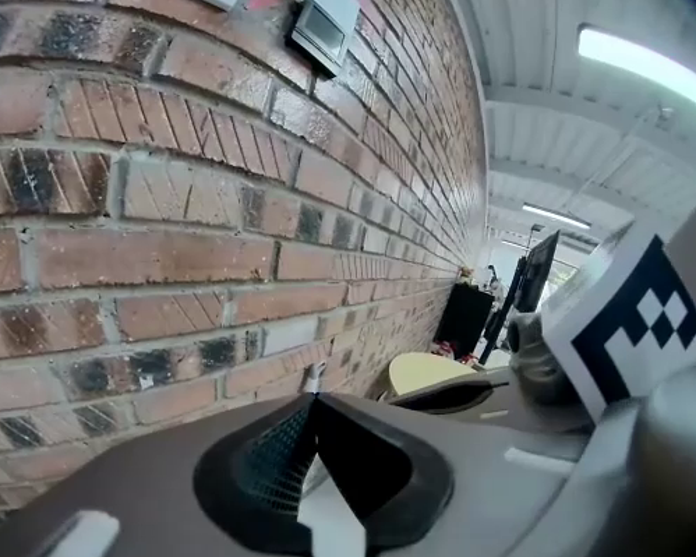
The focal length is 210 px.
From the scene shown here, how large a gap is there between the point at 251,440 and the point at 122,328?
0.187 meters

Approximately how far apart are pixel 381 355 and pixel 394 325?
0.122 meters

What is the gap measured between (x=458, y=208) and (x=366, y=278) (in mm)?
985

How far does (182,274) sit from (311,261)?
182mm

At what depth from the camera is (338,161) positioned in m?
0.296

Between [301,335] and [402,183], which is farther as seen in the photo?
[402,183]

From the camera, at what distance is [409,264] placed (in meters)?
0.696

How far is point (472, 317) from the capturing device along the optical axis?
2070mm

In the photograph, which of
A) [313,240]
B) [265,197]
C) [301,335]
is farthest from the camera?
[301,335]

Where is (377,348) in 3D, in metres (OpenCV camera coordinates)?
(0.104, 0.238, 0.703)

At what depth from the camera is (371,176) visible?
14.88 inches

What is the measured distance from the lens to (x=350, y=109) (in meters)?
0.284

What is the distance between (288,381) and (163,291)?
27.9cm

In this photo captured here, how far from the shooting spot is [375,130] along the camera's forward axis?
34.9 cm

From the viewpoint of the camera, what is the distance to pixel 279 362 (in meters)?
0.319

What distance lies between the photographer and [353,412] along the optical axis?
0.263 feet

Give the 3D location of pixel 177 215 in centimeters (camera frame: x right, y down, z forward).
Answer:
(-14.9, -6.0, 14.9)

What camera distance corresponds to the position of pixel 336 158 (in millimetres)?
293

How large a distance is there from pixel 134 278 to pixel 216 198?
0.353 feet

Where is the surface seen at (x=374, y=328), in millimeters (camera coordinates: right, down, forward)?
(81, 149, 619)

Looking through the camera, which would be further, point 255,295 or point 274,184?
point 255,295

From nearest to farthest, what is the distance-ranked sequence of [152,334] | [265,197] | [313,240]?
[152,334] → [265,197] → [313,240]

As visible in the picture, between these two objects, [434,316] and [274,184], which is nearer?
[274,184]
